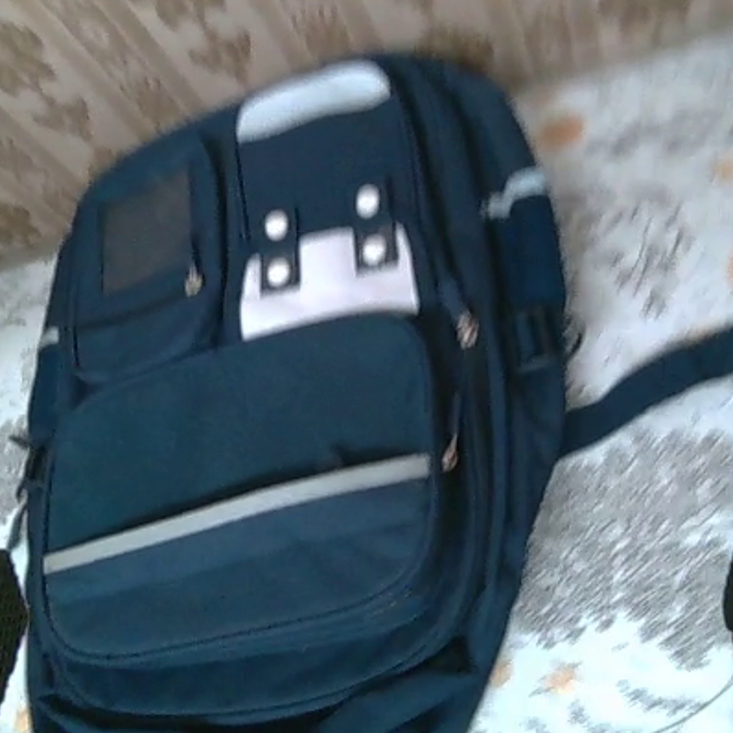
Where does the bag seen at [267, 470] sit laterally compared with the fingertips? In millimetres, please. Format: JSON Count right as positive.
Answer:
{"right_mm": -49}
How far must the end effector move forward until its tips are level with the bag seen at [267, 470]? In millimetres, please. Format: JSON
Answer:
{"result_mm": 231}
